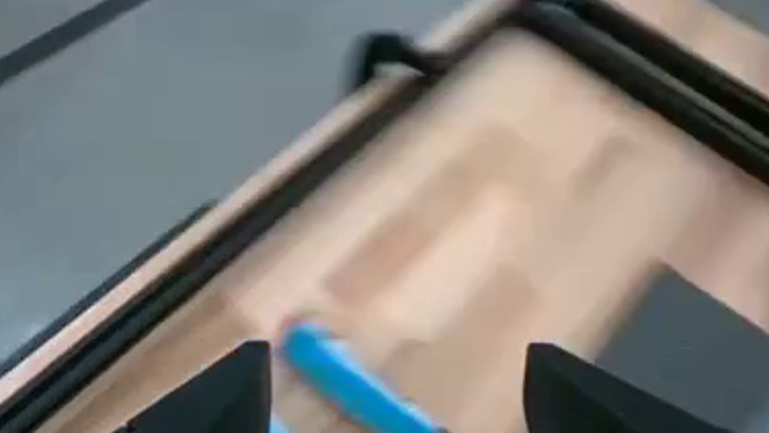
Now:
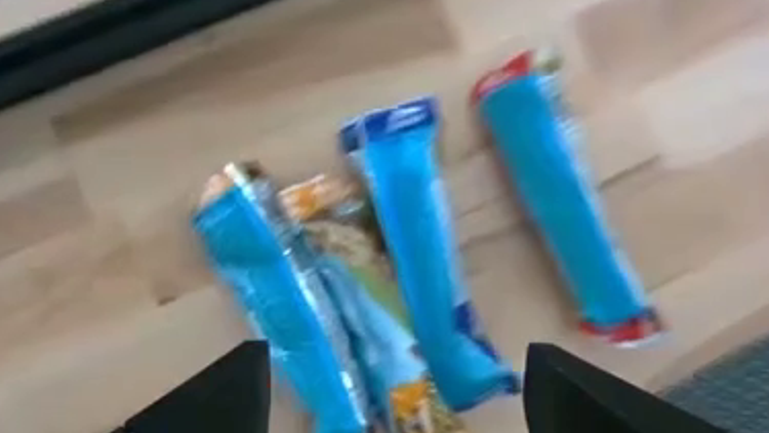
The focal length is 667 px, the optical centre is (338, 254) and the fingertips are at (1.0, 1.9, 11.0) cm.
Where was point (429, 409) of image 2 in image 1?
out of view
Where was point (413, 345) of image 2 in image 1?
out of view
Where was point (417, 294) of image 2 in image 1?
out of view
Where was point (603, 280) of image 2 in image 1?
[405, 426]
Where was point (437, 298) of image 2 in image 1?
out of view
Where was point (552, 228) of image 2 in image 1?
[354, 408]
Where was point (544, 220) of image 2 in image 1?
[350, 407]
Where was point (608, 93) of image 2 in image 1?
[358, 314]
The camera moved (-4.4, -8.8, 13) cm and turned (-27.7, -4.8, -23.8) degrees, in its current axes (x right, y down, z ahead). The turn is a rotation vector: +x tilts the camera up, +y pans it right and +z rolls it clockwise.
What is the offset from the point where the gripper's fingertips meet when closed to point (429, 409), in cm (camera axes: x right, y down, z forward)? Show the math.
In image 1: out of view, so can't triangulate
Estimated depth ≈ 26.1 cm
Right of the camera = (x - centre x) · depth / focal length = (429 - 338) · 26.1 / 667 = 3.6 cm
Down from the camera = (y - centre y) · depth / focal length = (409 - 254) · 26.1 / 667 = 6.1 cm
From the fingertips = (right, down, depth) - fingertips = (3.6, 6.1, 26.1) - (1.0, 1.9, 11.0) = (2.6, 4.2, 15.1) cm
Would the fingertips close on that exact spot? no
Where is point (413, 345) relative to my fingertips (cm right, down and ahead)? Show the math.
In image 1: out of view, so can't triangulate
Estimated depth ≈ 26.0 cm
Right of the camera = (x - centre x) · depth / focal length = (413 - 338) · 26.0 / 667 = 2.9 cm
Down from the camera = (y - centre y) · depth / focal length = (345 - 254) · 26.0 / 667 = 3.5 cm
From the fingertips = (right, down, depth) - fingertips = (2.9, 3.5, 26.0) - (1.0, 1.9, 11.0) = (1.9, 1.6, 15.0) cm
Would the fingertips close on that exact spot? no
